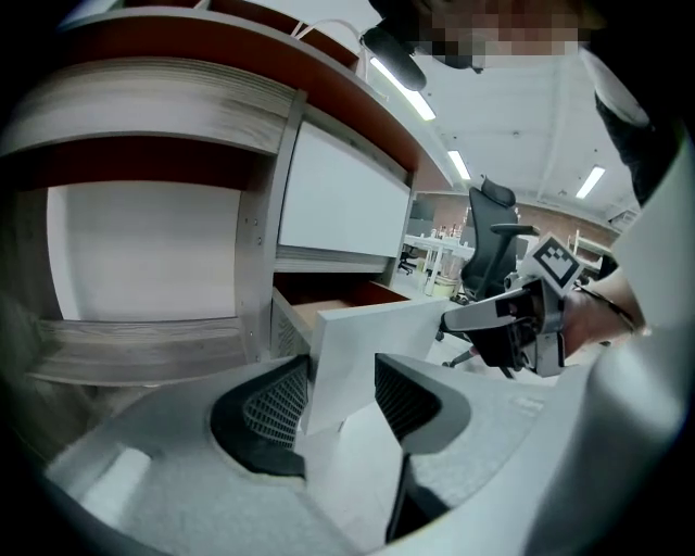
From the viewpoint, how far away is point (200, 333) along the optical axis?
30.1 cm

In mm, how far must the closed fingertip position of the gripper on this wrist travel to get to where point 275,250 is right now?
111

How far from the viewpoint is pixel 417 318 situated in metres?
0.125

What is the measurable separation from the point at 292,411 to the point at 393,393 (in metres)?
0.057

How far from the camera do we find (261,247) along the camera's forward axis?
14.4cm

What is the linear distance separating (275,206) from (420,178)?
0.859 ft

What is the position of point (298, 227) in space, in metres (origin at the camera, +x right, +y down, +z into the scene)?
(-0.045, -0.045, 0.150)

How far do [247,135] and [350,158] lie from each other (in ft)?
0.353

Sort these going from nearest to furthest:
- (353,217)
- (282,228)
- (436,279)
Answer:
(282,228), (353,217), (436,279)

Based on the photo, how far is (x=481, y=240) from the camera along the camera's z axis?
0.788 meters

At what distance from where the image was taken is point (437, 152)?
113.65 inches

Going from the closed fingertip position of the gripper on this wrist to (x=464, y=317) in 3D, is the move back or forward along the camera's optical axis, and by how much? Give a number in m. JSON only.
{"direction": "forward", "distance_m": 0.048}

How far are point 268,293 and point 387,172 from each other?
0.702 feet

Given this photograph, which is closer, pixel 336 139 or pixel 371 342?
pixel 371 342

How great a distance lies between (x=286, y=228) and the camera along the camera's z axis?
143 millimetres

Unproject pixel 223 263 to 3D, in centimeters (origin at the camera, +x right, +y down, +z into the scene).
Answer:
(-34.0, -2.9, 39.4)

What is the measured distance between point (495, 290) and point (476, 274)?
0.178 metres

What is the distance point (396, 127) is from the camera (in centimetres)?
14.4

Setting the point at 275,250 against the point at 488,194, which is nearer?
the point at 275,250

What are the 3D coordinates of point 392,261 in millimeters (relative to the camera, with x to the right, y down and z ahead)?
(83, -22, 280)

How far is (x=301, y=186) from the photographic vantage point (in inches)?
5.47

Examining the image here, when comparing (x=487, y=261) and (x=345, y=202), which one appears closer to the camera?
(x=345, y=202)

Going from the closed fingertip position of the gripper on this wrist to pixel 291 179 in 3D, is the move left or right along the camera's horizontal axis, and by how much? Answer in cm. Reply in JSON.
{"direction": "left", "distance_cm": 5.6}

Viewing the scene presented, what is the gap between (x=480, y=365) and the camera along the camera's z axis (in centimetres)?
75.8

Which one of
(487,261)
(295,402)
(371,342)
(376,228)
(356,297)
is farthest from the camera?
(487,261)

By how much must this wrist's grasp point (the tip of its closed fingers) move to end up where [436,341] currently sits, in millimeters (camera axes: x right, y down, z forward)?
(626, 420, 896)

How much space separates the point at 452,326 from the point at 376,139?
25.2 centimetres
